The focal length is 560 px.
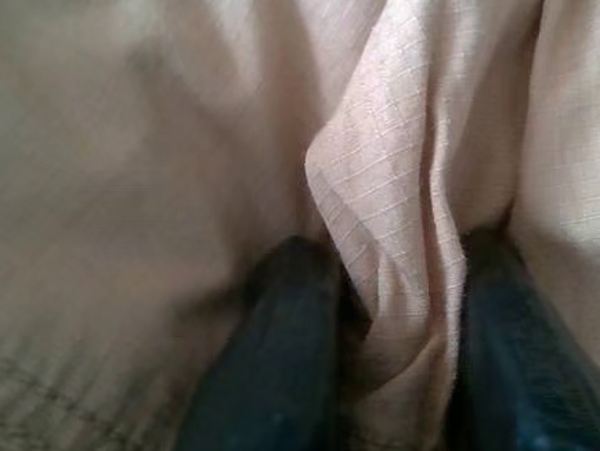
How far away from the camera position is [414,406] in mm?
73

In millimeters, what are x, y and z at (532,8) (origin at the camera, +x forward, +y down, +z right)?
(79, -32, 34)

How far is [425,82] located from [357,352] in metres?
0.037

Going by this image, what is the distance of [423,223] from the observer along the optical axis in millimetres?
73

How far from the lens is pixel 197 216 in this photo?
0.080m

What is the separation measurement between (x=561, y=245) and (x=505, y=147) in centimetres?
1.8

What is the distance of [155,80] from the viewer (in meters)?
0.076

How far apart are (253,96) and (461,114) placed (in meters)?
0.029

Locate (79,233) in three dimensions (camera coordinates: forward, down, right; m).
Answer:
(0.071, 0.001, -0.027)

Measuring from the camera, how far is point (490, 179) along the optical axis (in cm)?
8.7

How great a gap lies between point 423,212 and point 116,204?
40 mm

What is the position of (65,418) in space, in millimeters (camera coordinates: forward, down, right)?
(66, 22, -27)

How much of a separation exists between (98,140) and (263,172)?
0.023 m

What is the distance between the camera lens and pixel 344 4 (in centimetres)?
8.0

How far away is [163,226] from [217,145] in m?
0.014

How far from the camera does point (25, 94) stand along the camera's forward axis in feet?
0.229

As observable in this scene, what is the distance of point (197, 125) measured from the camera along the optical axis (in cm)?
7.9

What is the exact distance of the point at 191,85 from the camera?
0.077 meters
